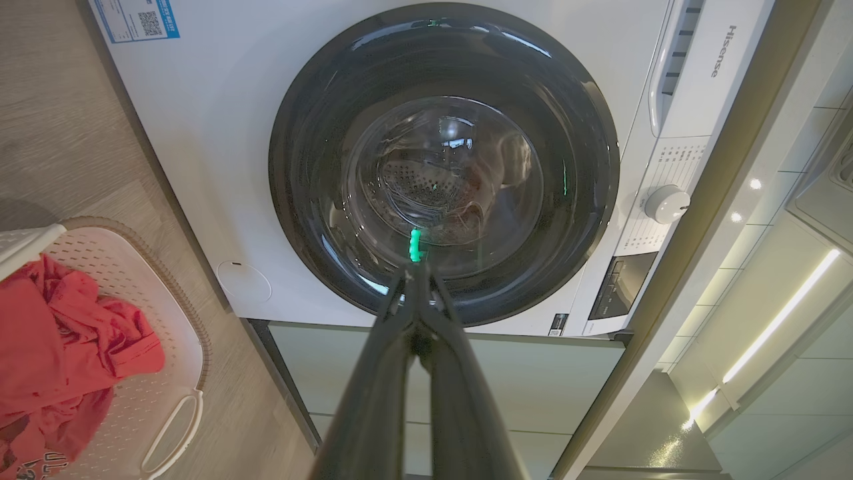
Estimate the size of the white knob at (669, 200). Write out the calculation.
Real size ≈ 4.9 cm
Endpoints: (656, 220), (678, 188)
Size in the image = √((678 − 656)² + (220 − 188)²) = 39 px
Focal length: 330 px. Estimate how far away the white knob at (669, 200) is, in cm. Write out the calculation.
Depth = focal length × real size / size in the image = 330 × 4.9 / 39 = 41.5 cm
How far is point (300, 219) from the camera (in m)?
0.483
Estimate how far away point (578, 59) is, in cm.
33.6
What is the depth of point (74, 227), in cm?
28.7
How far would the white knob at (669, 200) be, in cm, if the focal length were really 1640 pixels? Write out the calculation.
Depth = focal length × real size / size in the image = 1640 × 4.9 / 39 = 206.1 cm
